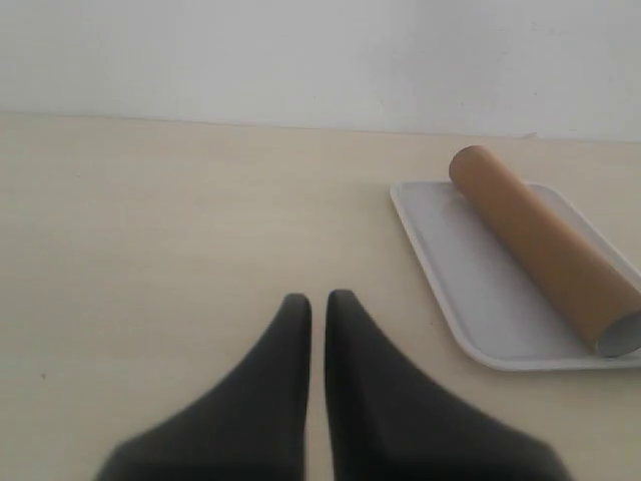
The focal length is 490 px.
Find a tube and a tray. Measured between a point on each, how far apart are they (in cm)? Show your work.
Tube: pixel (541, 243), depth ≈ 40.4 cm
Tray: pixel (457, 260), depth ≈ 43.7 cm
Difference in the image plane ≈ 6.1 cm
Depth difference = 43.7 - 40.4 = 3.3 cm
Straight-line distance = √(difference in the image plane² + depth difference²) = √(6.1² + 3.3²) = 6.9 cm
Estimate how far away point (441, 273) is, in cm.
42.0
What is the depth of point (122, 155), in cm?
55.9
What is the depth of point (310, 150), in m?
0.61
